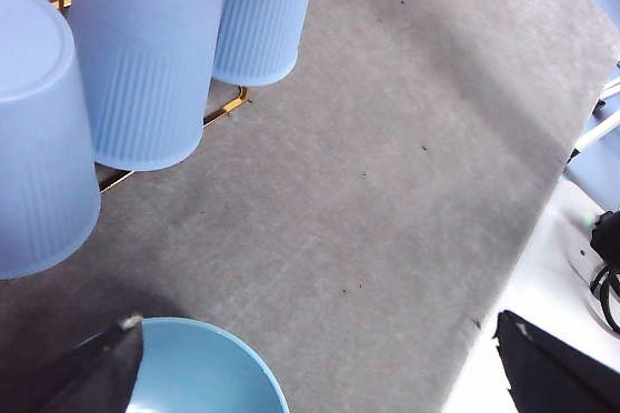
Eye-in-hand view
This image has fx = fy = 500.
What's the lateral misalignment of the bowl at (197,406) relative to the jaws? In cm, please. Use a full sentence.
Compared with the fingertips, the bowl at (197,406) sits off to the side by 6.4 cm to the left.
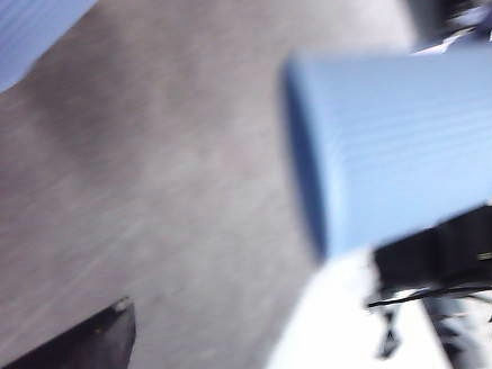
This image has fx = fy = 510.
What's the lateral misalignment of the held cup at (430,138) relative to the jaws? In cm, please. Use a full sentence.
Compared with the fingertips, the held cup at (430,138) sits off to the side by 3.0 cm to the right.
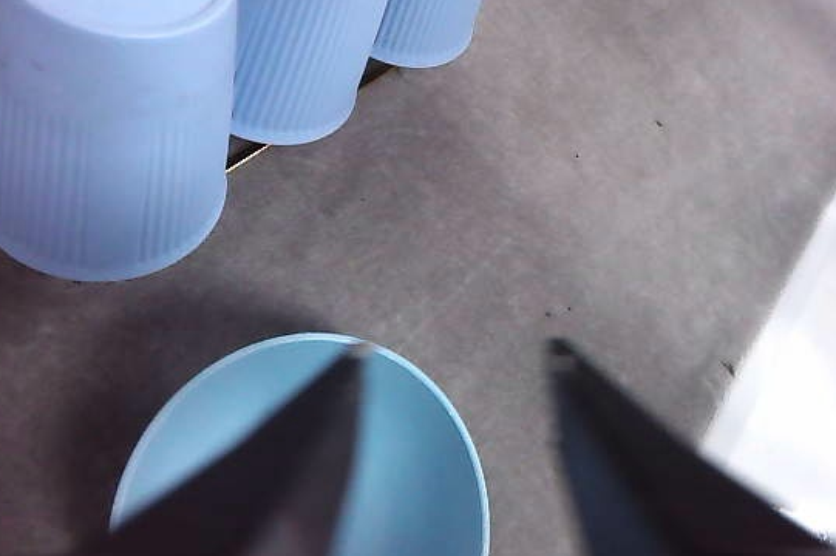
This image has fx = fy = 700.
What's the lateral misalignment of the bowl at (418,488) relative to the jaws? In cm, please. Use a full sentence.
Compared with the fingertips, the bowl at (418,488) sits off to the side by 1.6 cm to the left.
